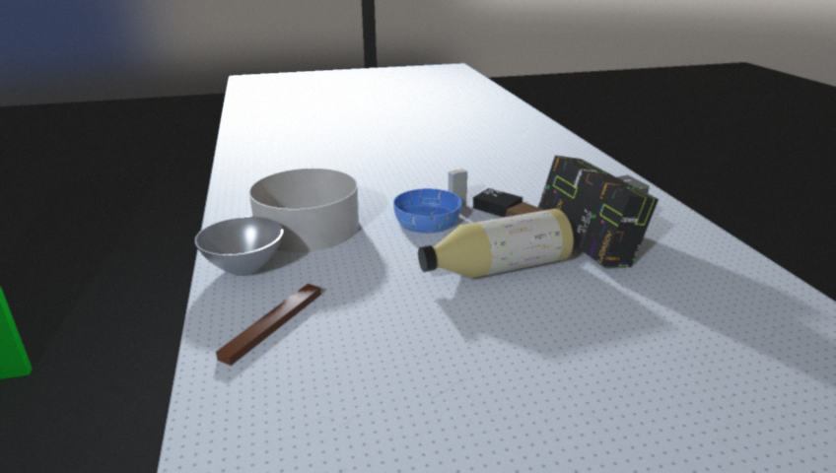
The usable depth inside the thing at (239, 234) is 3.9 cm.
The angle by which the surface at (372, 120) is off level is 0 degrees.
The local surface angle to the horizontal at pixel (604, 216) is 75 degrees.
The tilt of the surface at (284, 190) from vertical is 1 degree.
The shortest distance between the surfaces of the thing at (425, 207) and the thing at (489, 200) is 3.0 cm.
